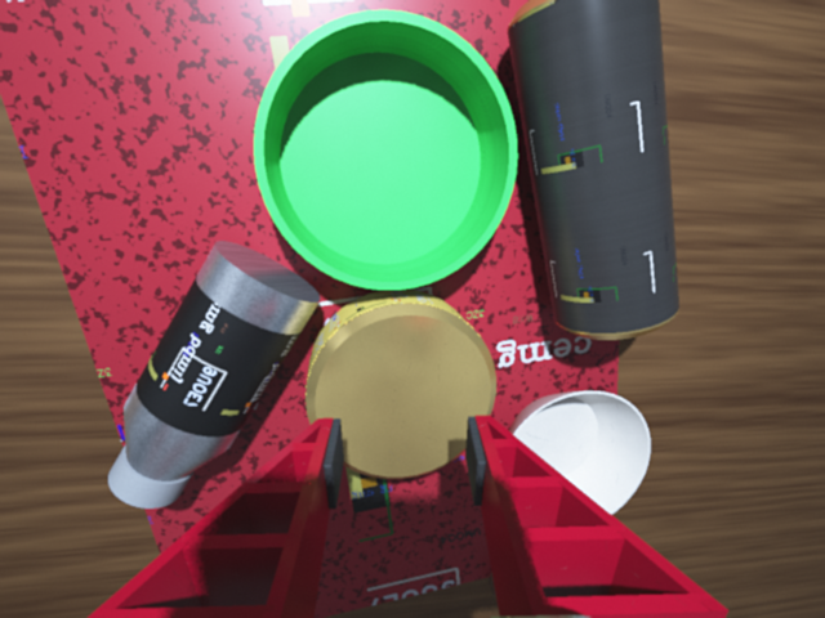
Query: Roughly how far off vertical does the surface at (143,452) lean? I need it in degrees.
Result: 60 degrees.
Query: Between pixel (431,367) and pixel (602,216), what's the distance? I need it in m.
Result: 0.09 m.
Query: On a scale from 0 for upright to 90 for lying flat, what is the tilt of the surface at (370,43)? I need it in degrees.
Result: 8 degrees.
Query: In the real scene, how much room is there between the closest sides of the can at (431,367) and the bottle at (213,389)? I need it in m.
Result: 0.01 m.
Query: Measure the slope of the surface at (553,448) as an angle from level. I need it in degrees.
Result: 0 degrees.
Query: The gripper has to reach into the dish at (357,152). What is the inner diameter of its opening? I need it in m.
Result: 0.09 m.
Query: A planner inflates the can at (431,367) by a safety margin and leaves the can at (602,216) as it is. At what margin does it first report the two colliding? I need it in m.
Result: 0.04 m.
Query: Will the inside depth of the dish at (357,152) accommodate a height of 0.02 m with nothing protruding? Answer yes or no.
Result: Yes.
